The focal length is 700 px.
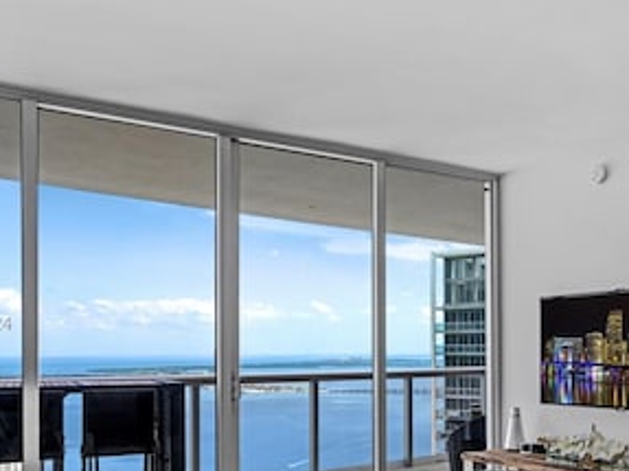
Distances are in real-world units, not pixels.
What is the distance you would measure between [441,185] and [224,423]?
96.3 inches

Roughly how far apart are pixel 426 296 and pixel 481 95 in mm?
1796

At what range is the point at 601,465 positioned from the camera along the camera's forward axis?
3932 millimetres

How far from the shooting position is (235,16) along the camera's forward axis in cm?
307

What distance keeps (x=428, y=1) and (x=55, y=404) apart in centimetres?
293

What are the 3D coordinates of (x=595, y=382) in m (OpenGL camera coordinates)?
(1.85, -0.96, -4.31)

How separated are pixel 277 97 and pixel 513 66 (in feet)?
4.21

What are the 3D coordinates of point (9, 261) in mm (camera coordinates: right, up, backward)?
(-1540, -162, -3951)

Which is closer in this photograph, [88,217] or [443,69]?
[443,69]

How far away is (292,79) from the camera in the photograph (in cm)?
371

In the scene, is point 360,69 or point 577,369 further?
point 577,369

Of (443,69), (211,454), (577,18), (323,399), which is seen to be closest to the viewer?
(577,18)

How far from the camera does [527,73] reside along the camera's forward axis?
347cm

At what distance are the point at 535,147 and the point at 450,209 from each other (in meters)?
0.98

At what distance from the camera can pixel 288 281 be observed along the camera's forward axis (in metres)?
4.64

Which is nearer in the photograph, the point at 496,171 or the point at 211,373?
the point at 211,373

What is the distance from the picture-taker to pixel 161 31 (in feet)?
10.7

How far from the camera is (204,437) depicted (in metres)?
4.47

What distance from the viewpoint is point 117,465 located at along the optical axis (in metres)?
4.43

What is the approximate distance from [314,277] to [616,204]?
206 centimetres

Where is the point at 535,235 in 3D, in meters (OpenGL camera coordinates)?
(1.65, 0.00, -5.04)

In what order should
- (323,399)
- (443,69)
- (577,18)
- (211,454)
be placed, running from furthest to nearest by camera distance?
(323,399), (211,454), (443,69), (577,18)

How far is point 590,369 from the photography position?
435 cm
